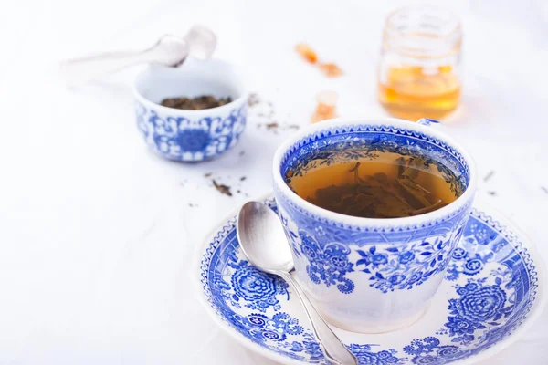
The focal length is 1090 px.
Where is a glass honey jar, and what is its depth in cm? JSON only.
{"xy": [420, 63], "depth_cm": 68.9}
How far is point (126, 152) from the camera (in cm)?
65.9
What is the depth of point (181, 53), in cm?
66.5
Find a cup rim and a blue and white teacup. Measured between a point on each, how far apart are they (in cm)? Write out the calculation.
Cup rim: pixel (374, 222), depth ≈ 44.1 cm
Blue and white teacup: pixel (371, 246), depth ≈ 44.8 cm
Difference across the image ≈ 1.0 cm
Depth difference = 44.8 - 44.1 = 0.7 cm
Distance = sqrt(difference across the image^2 + depth difference^2) = sqrt(1.0^2 + 0.7^2) = 1.2 cm
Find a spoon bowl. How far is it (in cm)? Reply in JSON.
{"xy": [258, 241], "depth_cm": 51.9}
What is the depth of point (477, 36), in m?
0.801
